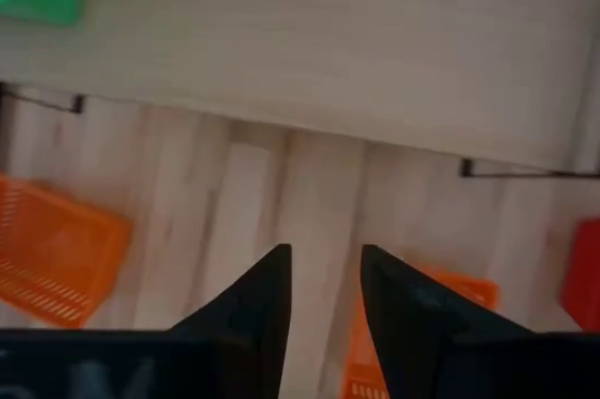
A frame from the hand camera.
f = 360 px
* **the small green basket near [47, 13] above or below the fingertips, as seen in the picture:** Above
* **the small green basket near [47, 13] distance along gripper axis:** 0.12 metres
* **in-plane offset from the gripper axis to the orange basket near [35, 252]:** Left 0.28 metres, down 0.12 metres
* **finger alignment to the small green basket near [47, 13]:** Left 0.15 metres, up 0.09 metres
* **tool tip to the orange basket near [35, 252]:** 0.38 metres
